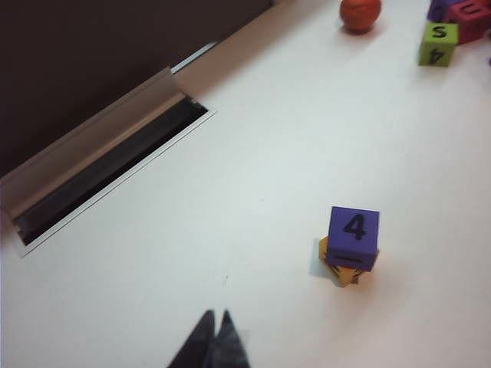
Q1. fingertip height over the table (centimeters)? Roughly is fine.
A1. 35 cm

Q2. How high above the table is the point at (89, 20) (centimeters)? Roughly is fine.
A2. 18 cm

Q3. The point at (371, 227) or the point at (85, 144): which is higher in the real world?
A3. the point at (371, 227)

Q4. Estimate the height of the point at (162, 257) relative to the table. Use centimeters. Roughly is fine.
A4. 0 cm

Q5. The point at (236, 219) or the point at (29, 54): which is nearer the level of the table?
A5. the point at (236, 219)

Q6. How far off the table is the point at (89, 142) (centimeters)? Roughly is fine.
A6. 2 cm

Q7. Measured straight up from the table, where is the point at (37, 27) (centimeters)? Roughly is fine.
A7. 21 cm

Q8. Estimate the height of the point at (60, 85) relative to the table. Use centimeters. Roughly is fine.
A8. 12 cm

